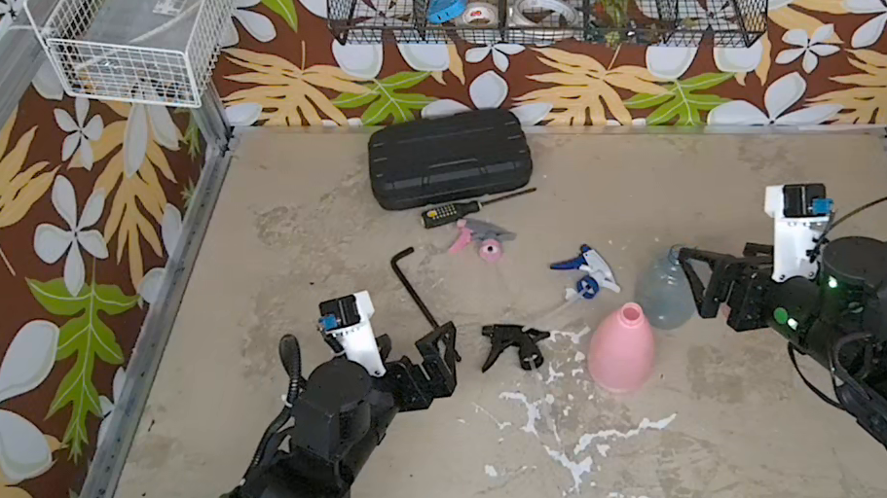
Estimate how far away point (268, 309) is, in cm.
101.6
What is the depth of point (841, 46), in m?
1.143
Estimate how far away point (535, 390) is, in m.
0.922
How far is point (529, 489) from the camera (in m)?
0.861
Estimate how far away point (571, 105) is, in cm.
124.2
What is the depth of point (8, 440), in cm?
75.0
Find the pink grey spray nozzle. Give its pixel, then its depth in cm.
(490, 238), 106.9 cm
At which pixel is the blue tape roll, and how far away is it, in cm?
(444, 1), 98.9 cm
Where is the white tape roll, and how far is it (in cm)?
(545, 9), 100.5 cm
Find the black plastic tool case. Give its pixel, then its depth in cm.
(459, 156), 111.4 cm
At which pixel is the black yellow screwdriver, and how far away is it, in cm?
(448, 213), 109.7 cm
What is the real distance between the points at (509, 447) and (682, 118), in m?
0.663
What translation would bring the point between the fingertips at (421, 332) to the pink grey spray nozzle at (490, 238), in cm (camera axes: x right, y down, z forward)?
7.1, -9.9, 22.5
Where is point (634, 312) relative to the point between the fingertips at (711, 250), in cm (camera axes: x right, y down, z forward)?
-6.8, 8.1, 9.4
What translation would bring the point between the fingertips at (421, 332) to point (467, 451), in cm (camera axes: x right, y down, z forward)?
5.1, 16.3, 6.0
